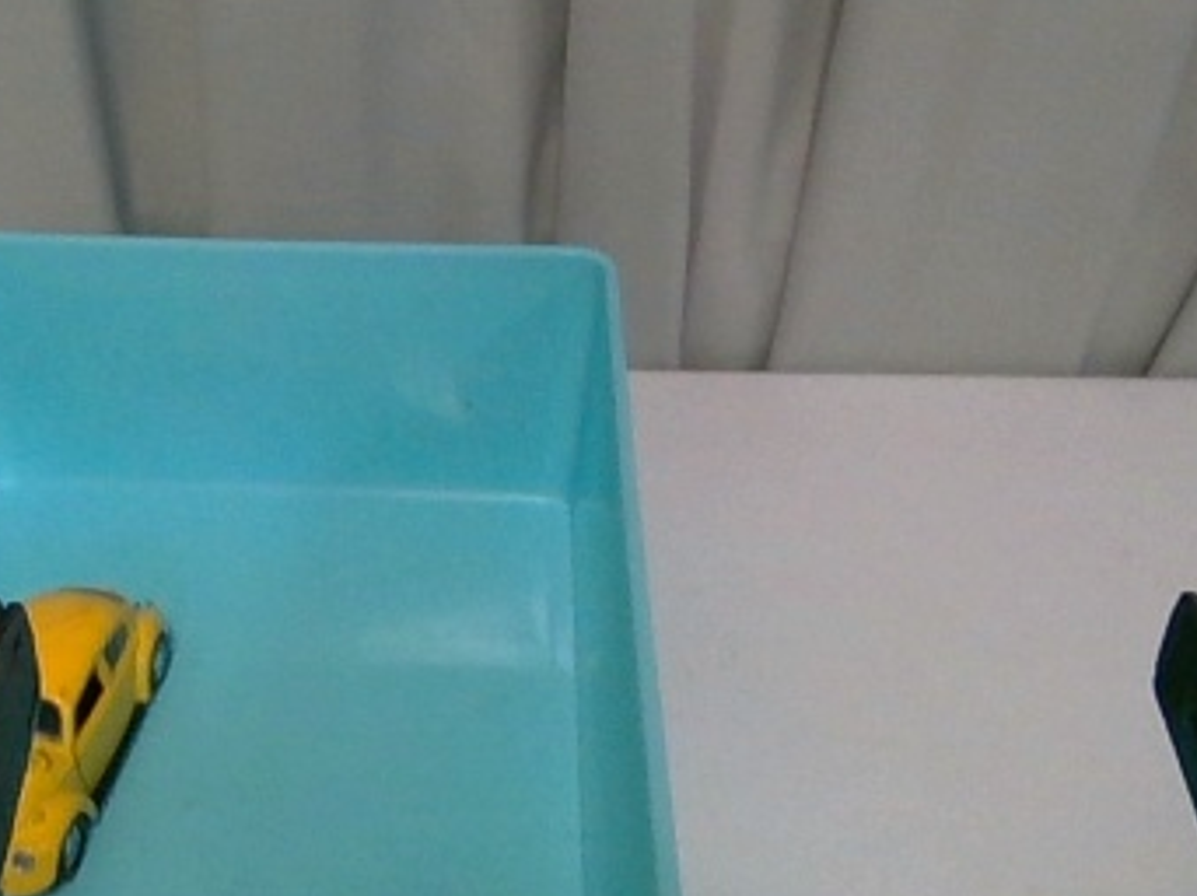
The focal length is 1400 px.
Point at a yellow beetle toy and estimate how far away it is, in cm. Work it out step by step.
Pixel: (82, 726)
Endpoints: (76, 871), (101, 592)
Size in pixels = sqrt((101 - 76)^2 + (871 - 592)^2) = 280 px
Physical size: about 7.3 cm
Distance from the camera = focal length * physical size / size in pixels = 1400 * 7.3 / 280 = 36.5 cm
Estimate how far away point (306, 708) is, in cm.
42.2
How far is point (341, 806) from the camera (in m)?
0.392
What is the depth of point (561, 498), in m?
0.487
